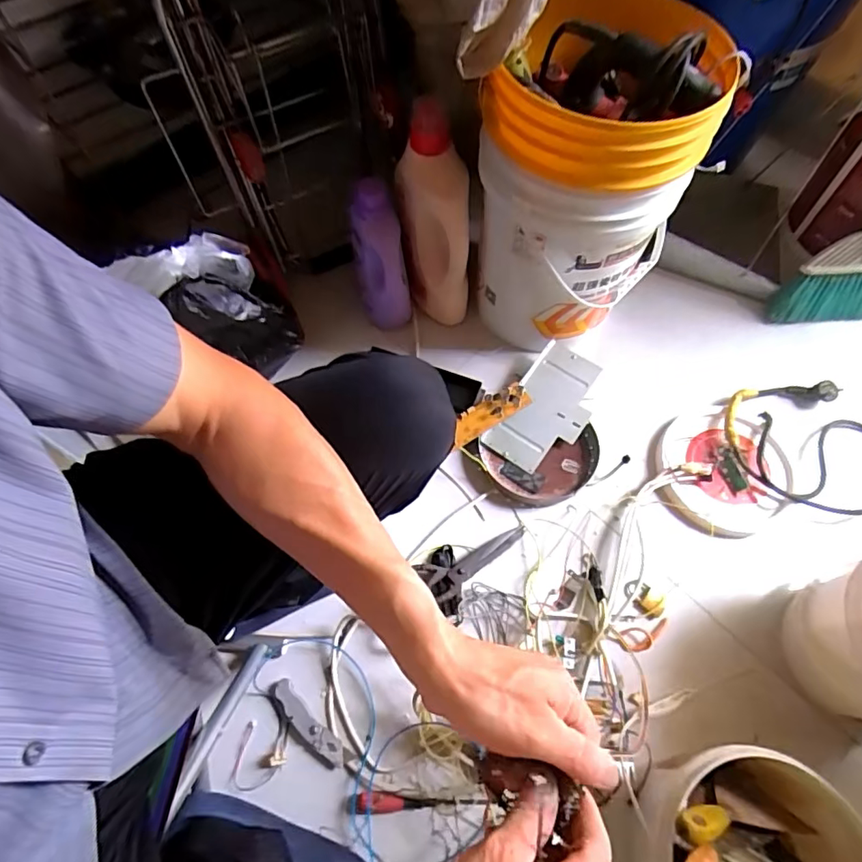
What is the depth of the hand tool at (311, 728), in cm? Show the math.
Edges: (271, 685), (342, 767)
True span across the view ~ 14.8 cm
Span in the image = sqrt((342 - 271)**2 + (767 - 685)**2) = 108 px
Focal length ~ 530 px
Depth = focal length * true span / span in the image = 530 * 14.8 / 108 = 72.6 cm
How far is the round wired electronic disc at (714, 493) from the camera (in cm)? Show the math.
Edges: (652, 469), (792, 470)
True span across the view ~ 23.2 cm
Span in the image = sqrt((792 - 652)**2 + (470 - 469)**2) = 140 px
Depth = focal length * true span / span in the image = 530 * 23.2 / 140 = 87.8 cm
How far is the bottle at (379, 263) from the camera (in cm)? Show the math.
Edges: (367, 177), (390, 329)
True span across the view ~ 26.8 cm
Span in the image = sqrt((390 - 367)**2 + (329 - 177)**2) = 154 px
Depth = focal length * true span / span in the image = 530 * 26.8 / 154 = 92.2 cm
